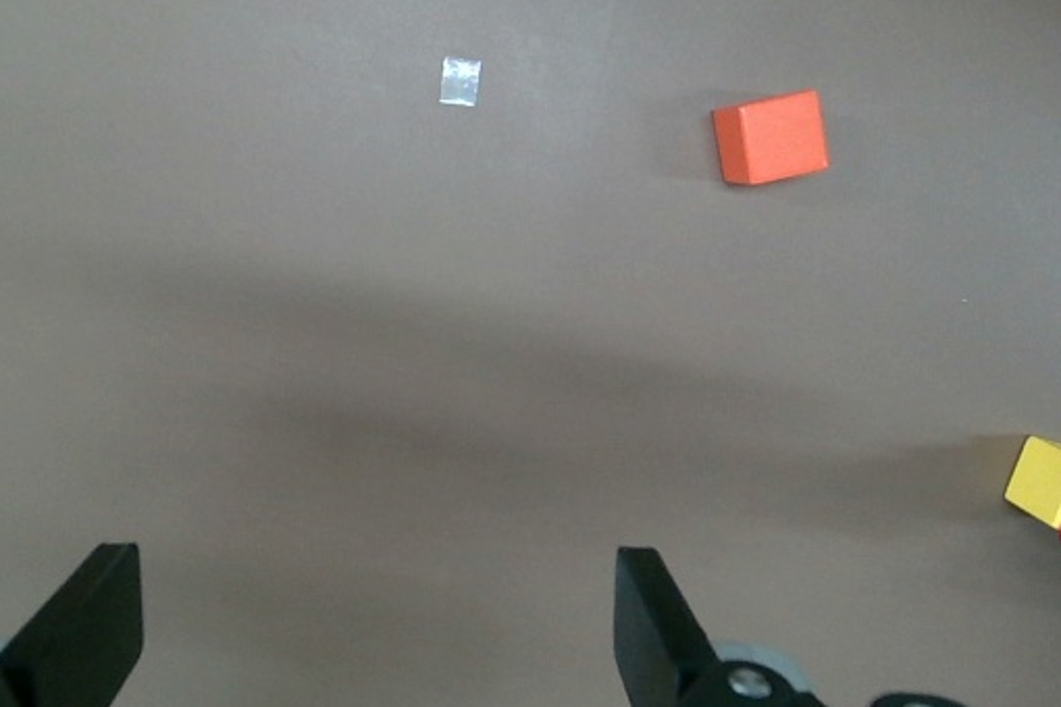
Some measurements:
Reply with right or left: which side of the yellow block at column 1047, row 477 is the orange cube at column 772, row 136 on in the image?
left
Quick one: the orange cube at column 772, row 136 narrower than 1 inch? Yes or no?
No.
Which way in the image, up or down, should the robot move the yellow block at column 1047, row 477 to put it at the orange cube at column 772, row 136?
up
